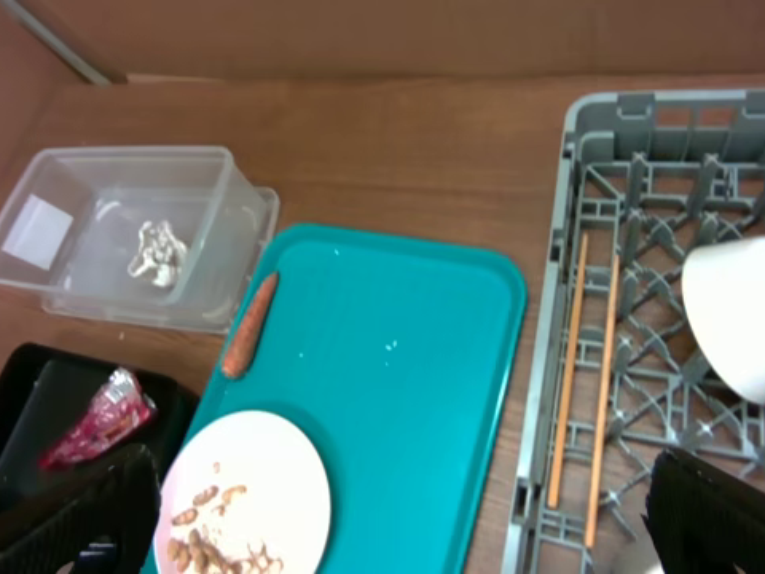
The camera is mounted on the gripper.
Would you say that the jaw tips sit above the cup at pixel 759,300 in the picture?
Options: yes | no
no
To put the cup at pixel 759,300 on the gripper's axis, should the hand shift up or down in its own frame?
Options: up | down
down
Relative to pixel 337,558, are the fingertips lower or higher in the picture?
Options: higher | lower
higher
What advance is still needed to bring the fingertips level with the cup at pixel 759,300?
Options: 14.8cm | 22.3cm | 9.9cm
22.3cm
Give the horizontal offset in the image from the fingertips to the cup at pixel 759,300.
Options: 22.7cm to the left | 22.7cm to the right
22.7cm to the right
